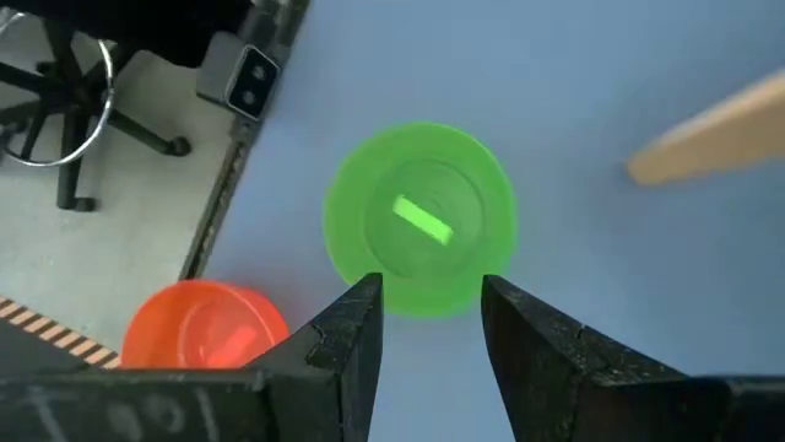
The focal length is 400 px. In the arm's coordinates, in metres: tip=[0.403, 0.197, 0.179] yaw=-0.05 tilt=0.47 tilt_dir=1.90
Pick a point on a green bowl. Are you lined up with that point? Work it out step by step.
Green bowl: pixel (421, 278)
Going straight down, the gripper lands at: (455, 269)
Error right in the image: about -0.024 m
Error up in the image: about -0.006 m
Image right, in the arm's axes = (cos(yaw), sin(yaw)) = (cos(-0.05), sin(-0.05)) = (0.999, -0.050)
Image up, in the arm's axes = (-sin(yaw), cos(yaw)) = (0.050, 0.999)
Move = error right * image right + error up * image up = -0.024 * (0.999, -0.050) + (-0.006) * (0.050, 0.999) = (-0.024, -0.005) m
New position = tip + move = (0.403, 0.197) + (-0.024, -0.005) = (0.379, 0.192) m
Length of the move = sqrt((-0.024)^2 + (-0.005)^2) = 0.025 m
Lined up (within 0.02 m)? 0.025 >= 0.02, so no
